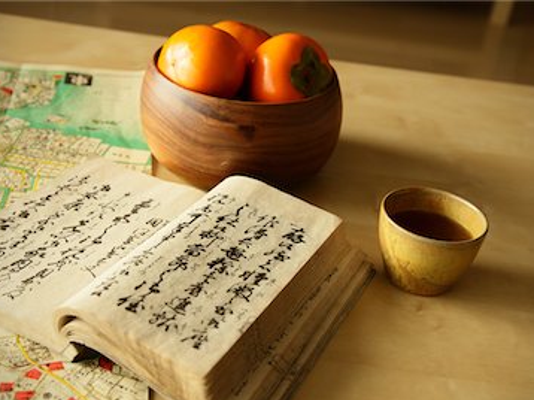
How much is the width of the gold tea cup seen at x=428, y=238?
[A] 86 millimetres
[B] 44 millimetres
A
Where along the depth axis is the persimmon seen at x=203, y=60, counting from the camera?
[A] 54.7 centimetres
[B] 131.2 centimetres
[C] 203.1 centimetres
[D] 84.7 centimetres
D
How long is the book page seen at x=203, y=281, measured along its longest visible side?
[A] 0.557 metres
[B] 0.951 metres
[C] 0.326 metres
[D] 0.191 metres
D
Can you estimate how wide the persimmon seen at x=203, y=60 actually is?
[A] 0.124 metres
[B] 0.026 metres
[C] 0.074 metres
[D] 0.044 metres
C
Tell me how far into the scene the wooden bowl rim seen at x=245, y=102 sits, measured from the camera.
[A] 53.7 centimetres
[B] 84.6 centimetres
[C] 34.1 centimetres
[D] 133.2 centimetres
B
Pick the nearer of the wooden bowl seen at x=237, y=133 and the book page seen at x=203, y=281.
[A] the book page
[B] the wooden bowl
A
